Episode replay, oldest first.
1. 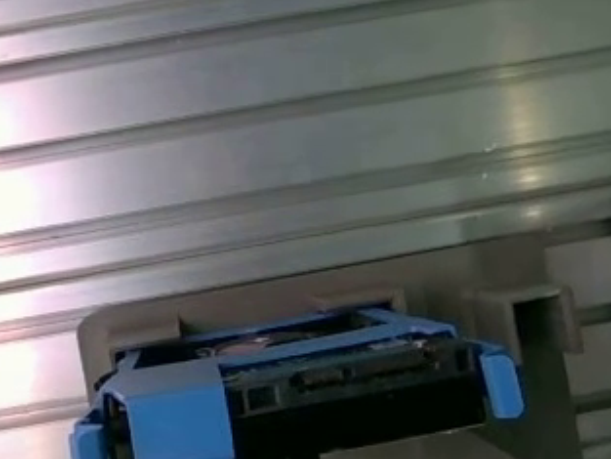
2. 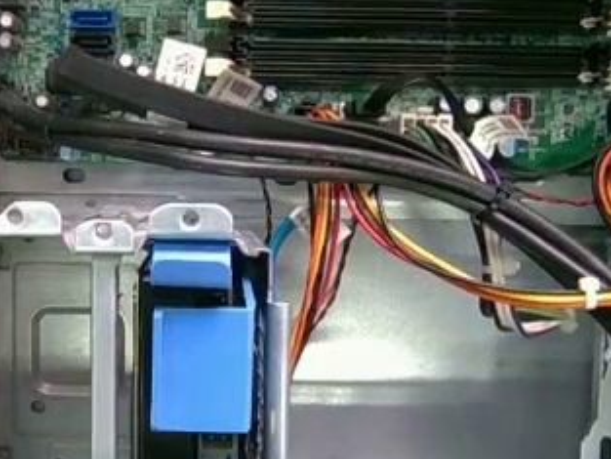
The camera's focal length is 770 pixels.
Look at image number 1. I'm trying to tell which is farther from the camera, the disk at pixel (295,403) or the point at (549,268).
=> The point at (549,268) is further.
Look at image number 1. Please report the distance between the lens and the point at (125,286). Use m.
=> I'd estimate 0.350 meters.
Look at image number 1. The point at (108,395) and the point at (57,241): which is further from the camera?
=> The point at (57,241).
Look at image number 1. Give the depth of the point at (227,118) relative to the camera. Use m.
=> I'd estimate 0.360 meters.
